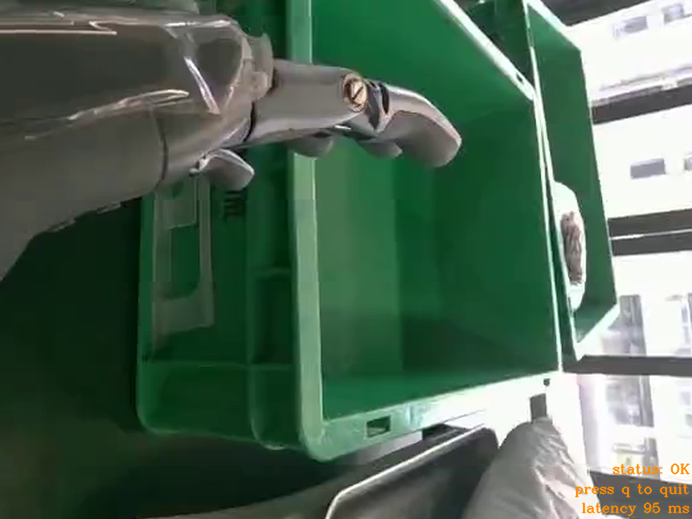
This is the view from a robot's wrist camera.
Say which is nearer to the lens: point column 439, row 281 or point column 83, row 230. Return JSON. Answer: {"value": "point column 83, row 230"}
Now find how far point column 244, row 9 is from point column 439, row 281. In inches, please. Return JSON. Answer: {"value_in": 13.6}
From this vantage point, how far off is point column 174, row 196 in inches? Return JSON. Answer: {"value_in": 11.1}
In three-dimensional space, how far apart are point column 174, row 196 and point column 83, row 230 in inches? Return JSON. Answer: {"value_in": 1.9}
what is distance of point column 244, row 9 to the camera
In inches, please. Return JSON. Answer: {"value_in": 10.0}
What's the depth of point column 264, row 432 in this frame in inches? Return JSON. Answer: {"value_in": 8.8}
